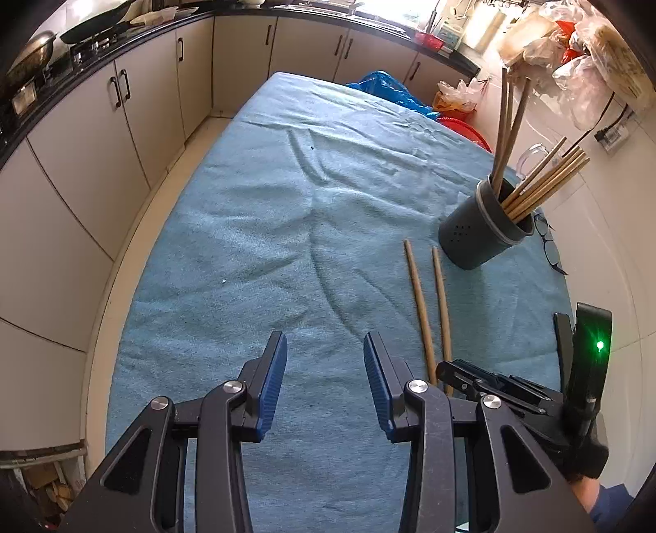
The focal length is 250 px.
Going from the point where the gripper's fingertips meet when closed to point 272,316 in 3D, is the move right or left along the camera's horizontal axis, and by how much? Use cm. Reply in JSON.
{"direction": "left", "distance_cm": 4.4}

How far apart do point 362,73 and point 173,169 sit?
1.121 m

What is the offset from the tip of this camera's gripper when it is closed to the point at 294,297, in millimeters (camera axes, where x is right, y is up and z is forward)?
(-27, 14, 82)

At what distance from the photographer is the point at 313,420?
0.173 metres

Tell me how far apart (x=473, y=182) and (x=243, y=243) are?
1.310 feet

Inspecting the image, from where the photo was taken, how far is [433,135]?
415 millimetres

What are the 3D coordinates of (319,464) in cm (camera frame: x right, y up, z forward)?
(-0.6, -15.0, 15.6)

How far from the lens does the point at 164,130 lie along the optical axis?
857mm

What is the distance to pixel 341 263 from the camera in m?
0.238

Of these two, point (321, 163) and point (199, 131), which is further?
point (199, 131)

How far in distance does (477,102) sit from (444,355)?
1225 mm

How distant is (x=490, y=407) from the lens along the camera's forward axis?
6.3 cm

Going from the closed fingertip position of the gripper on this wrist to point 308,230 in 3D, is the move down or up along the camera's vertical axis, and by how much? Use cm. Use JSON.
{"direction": "up", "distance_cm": 7.7}

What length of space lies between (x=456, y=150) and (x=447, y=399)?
0.506 metres

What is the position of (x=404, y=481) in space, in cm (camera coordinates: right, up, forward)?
(6.9, -18.5, 15.9)

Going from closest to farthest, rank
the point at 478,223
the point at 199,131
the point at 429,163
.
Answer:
the point at 478,223
the point at 429,163
the point at 199,131

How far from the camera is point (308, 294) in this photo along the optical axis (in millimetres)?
217

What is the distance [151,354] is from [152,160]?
3.665 feet

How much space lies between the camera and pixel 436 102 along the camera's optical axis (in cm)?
92.2

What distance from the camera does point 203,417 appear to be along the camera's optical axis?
6.1cm

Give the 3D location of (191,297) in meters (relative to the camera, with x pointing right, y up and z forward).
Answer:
(-0.111, -0.019, 0.186)

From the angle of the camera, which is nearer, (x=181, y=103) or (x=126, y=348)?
(x=126, y=348)

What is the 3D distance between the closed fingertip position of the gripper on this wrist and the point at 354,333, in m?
0.088

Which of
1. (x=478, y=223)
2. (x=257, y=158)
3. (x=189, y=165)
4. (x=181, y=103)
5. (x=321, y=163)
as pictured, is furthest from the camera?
(x=189, y=165)

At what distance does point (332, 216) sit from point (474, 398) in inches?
8.35

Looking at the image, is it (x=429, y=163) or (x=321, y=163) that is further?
(x=429, y=163)

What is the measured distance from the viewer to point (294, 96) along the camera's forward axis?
35.5 cm
